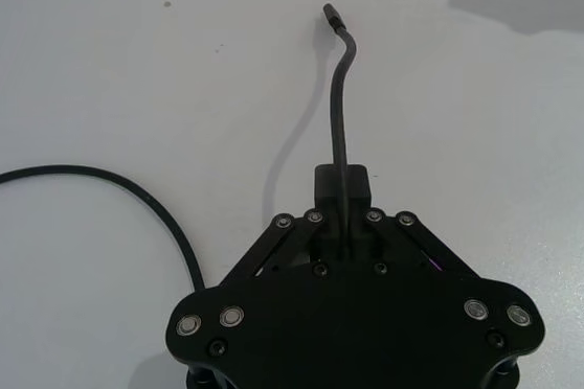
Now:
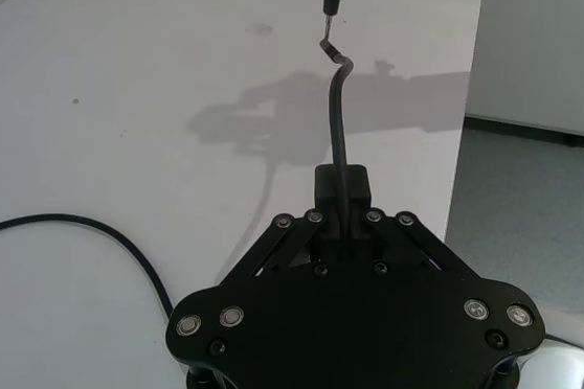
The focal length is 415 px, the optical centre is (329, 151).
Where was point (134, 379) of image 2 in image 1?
hidden
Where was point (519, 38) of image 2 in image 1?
out of view
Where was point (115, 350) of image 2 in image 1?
hidden
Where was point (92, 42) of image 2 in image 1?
out of view
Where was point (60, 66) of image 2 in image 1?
out of view
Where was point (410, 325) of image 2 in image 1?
on the gripper
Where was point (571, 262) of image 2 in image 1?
out of view
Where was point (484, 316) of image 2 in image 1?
on the gripper
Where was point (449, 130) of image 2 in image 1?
out of view
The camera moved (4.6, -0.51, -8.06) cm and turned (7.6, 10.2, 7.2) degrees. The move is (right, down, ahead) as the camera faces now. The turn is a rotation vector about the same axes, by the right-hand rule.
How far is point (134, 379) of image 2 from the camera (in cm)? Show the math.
In image 1: hidden, so can't triangulate
Depth ≈ 23.2 cm
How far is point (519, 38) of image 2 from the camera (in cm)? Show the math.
In image 1: out of view, so can't triangulate
Depth ≈ 102.2 cm
